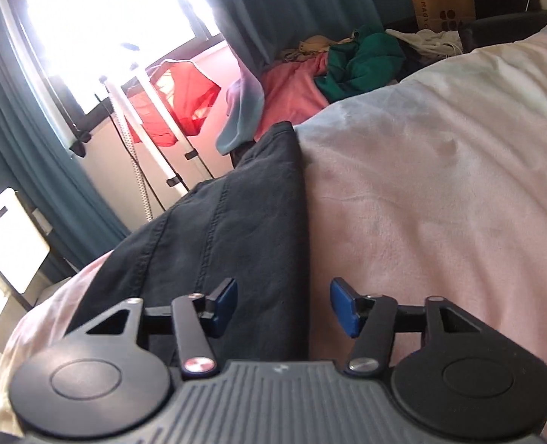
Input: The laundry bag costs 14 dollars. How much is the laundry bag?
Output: 14 dollars
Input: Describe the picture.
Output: A two-fingered gripper is in front of a dark garment on pale pink bedding, with more clothes, curtains and a bright window behind.
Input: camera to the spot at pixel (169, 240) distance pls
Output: about 29.6 centimetres
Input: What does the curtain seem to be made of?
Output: It seems to be made of fabric.
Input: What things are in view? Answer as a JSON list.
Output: ["dark garment", "pink bedding", "curtains", "window", "red cloth", "green cloth", "gripper"]
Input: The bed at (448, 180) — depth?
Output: about 18.9 centimetres
